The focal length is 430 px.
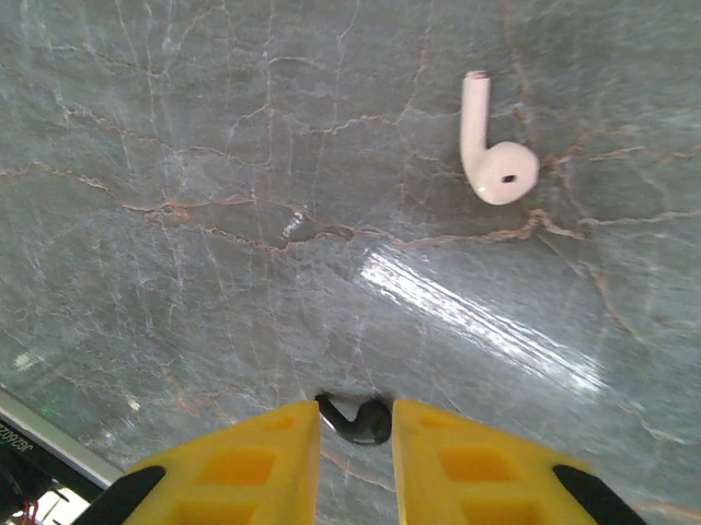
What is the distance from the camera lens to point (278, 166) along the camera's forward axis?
0.137 m

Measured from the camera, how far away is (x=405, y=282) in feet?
0.450

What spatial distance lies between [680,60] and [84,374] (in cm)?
27.6

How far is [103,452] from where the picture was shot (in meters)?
0.254

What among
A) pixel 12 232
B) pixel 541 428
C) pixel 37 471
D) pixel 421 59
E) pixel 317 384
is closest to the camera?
pixel 421 59

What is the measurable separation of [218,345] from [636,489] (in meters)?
0.159

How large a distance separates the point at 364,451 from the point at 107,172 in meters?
0.150

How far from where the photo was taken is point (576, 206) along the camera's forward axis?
111 millimetres

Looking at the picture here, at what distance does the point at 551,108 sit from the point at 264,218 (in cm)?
9.3

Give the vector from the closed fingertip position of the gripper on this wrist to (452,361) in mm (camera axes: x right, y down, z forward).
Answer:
(32, -1, 49)

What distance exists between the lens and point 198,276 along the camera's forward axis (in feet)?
0.554

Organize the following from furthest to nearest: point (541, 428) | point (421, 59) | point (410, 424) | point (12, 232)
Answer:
1. point (12, 232)
2. point (541, 428)
3. point (421, 59)
4. point (410, 424)

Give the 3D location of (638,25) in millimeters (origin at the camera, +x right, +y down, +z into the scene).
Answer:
(62, -51, 93)

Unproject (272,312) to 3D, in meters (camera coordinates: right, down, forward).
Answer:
(-0.031, 0.020, 0.162)

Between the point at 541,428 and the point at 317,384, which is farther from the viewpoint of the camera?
the point at 317,384

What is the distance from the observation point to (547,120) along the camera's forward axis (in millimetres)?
106

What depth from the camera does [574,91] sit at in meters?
0.101

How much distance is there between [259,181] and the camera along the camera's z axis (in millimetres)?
142

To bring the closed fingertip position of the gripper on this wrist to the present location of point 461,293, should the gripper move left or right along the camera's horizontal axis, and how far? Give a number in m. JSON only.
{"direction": "right", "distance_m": 0.032}

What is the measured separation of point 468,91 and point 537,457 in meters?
0.083

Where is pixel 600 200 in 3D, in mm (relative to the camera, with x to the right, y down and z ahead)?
(63, -15, 108)

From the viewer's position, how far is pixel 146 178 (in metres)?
0.160

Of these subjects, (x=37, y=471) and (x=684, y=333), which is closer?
(x=684, y=333)

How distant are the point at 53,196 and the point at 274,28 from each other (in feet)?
0.424

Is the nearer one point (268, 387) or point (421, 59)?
point (421, 59)

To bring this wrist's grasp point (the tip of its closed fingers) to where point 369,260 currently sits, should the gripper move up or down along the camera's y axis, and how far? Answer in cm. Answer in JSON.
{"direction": "up", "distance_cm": 3.5}

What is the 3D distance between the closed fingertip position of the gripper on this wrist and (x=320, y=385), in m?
0.077
